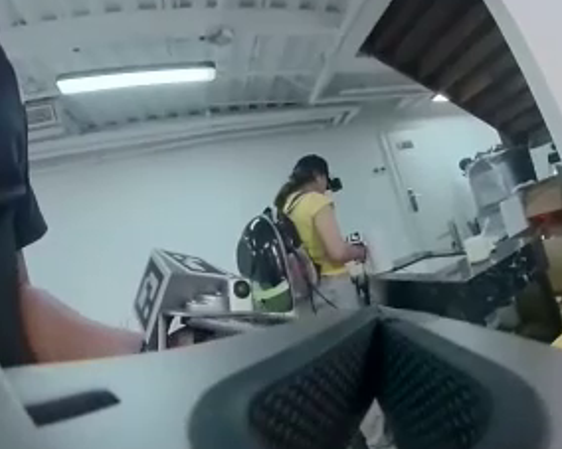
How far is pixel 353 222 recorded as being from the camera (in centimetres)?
317.8

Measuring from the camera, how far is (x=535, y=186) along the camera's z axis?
1268 millimetres

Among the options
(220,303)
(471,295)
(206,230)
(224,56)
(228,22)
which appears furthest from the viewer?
(206,230)

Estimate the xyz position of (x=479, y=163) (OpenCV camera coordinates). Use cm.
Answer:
(149.3, -42.3, 189.1)

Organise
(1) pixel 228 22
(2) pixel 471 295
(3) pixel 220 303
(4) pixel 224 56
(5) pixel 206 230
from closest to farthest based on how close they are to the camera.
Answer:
(3) pixel 220 303, (2) pixel 471 295, (1) pixel 228 22, (4) pixel 224 56, (5) pixel 206 230

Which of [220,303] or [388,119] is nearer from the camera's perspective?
[220,303]

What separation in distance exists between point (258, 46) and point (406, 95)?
5.800ft

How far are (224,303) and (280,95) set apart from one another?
3025 millimetres

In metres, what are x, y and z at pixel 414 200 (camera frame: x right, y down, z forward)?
(1.545, -0.240, 3.261)

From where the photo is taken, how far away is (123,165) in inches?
118.53

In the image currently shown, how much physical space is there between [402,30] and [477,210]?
63.05 inches

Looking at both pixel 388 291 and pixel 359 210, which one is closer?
pixel 388 291

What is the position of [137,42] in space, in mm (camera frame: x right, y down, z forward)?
(-1085, -1188, 1874)

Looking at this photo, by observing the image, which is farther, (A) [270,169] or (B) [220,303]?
(A) [270,169]

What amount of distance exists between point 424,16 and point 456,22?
0.242 meters

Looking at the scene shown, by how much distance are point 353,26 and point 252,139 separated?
1.705m

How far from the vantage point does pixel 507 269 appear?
851 millimetres

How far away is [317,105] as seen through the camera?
2.863m

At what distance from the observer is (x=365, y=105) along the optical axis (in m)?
3.139

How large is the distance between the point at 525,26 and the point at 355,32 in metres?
1.225

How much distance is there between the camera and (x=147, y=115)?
9.325 ft

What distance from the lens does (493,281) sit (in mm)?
839

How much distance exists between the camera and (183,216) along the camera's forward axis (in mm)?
3029
